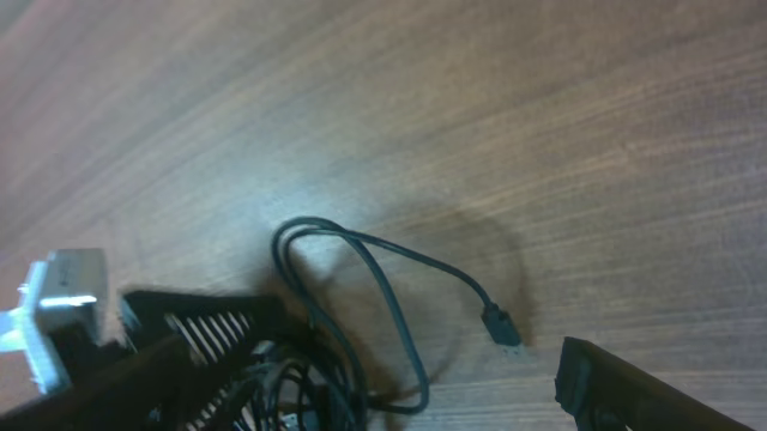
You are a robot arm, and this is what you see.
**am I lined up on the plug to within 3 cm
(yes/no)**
no

